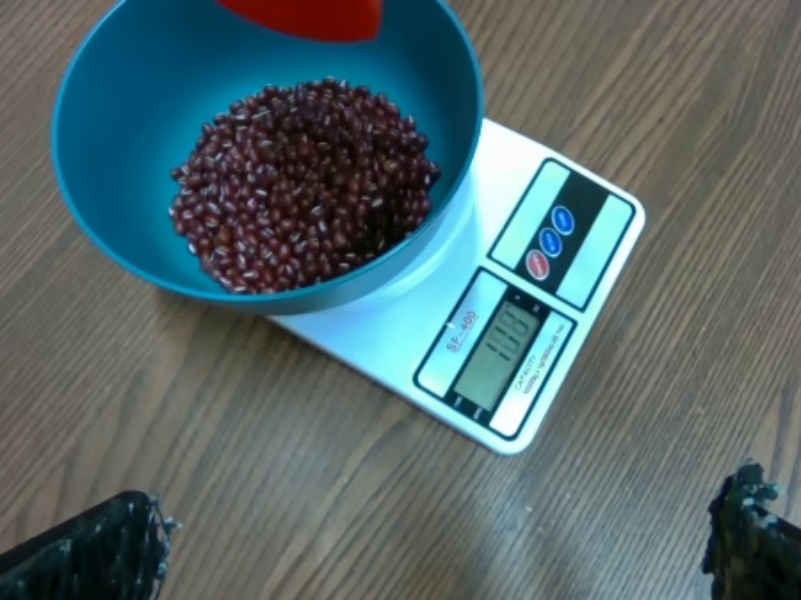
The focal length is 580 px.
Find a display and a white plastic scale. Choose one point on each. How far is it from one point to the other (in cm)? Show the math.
Display: at (493, 364), depth ~ 27.5 cm
White plastic scale: at (465, 335), depth ~ 27.6 cm
Difference in the image plane ~ 1.9 cm
Depth difference = 27.6 - 27.5 = 0.1 cm
Distance = sqrt(difference in the image plane**2 + depth difference**2) = sqrt(1.9**2 + 0.1**2) = 1.9 cm
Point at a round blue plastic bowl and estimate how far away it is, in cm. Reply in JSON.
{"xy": [173, 59], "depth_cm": 26.5}
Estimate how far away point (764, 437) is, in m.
0.280
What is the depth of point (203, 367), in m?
0.296
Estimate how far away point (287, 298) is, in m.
0.197
